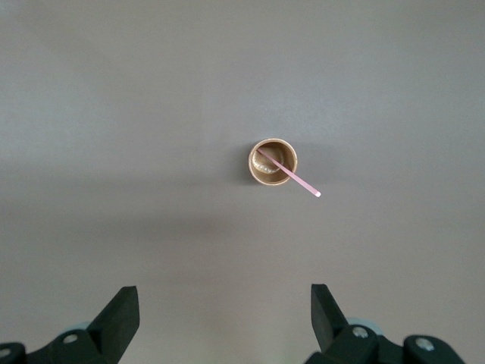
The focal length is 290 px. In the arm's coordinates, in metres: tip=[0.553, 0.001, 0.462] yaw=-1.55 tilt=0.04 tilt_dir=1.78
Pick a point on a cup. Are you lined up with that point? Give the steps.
Cup: at (264, 170)
Where the gripper would land: (246, 184)
Gap right in the picture ≈ 0.038 m
Gap up in the picture ≈ 0.030 m
Picture right, in the arm's axes = (cos(yaw), sin(yaw)) = (cos(-1.55), sin(-1.55)) = (0.021, -1.000)
Picture up, in the arm's axes = (-sin(yaw), cos(yaw)) = (1.000, 0.021)
Move = gap right × picture right + gap up × picture up = 0.038 × (0.021, -1.000) + 0.030 × (1.000, 0.021) = (0.031, -0.037) m
Target = tip + move = (0.553, 0.001) + (0.031, -0.037) = (0.584, -0.036) m
Length of the move = √(0.031² + (-0.037)²) = 0.048 m
Lined up (within 0.02 m)? 0.048 ≥ 0.02, so no
